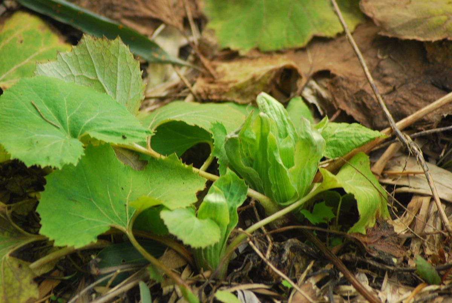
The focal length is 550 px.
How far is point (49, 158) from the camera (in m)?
0.37
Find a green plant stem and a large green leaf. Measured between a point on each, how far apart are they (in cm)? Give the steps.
Green plant stem: at (208, 176), depth ≈ 43.5 cm
Large green leaf: at (109, 194), depth ≈ 39.8 cm
Offset in the image plane ≈ 7.2 cm
Depth offset = 43.5 - 39.8 = 3.7 cm
Total distance = √(offset in the image plane² + depth offset²) = √(7.2² + 3.7²) = 8.1 cm
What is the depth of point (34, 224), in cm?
43.3
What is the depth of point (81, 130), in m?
0.40
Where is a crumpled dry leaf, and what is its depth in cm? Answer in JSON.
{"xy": [249, 78], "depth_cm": 54.1}
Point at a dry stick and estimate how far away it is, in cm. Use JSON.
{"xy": [186, 82], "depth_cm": 56.0}
